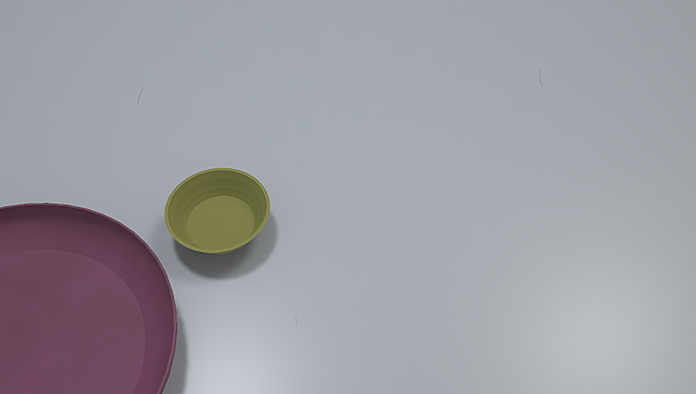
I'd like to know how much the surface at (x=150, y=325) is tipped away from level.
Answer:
23°
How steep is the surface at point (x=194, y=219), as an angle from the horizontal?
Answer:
0°
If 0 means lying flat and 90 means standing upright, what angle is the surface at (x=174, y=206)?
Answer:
61°
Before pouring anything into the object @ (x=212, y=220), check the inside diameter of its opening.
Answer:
7.1cm
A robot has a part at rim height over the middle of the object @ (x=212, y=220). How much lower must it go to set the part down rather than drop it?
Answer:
1.8cm
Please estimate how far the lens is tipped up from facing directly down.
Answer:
37°
